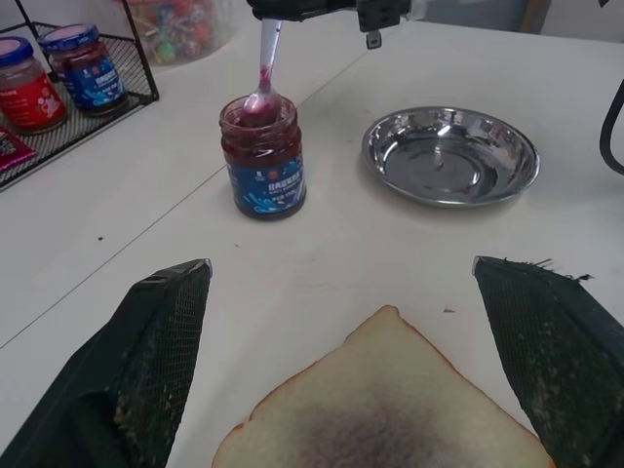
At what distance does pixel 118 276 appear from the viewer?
26.4 centimetres

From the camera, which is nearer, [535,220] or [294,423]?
[294,423]

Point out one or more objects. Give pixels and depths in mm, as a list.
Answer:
- jar (264,155): 254 mm

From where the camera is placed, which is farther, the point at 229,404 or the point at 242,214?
the point at 242,214

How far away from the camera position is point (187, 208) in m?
0.31

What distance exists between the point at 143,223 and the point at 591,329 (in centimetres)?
29.8

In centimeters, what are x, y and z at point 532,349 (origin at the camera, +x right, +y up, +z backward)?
(4.5, -2.3, -7.7)

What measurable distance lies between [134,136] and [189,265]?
0.35 m

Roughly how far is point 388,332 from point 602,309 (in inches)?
5.92

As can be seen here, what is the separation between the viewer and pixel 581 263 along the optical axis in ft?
0.83

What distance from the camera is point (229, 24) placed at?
0.58 m

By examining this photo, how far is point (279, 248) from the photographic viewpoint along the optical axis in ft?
0.90

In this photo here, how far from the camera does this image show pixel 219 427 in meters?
0.19

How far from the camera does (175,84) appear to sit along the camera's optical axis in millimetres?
482

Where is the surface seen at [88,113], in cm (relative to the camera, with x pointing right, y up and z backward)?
(-24.6, 13.6, -41.8)

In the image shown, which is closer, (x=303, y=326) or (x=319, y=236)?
(x=303, y=326)

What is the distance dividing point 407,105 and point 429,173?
0.12 metres

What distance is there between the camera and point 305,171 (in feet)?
1.11
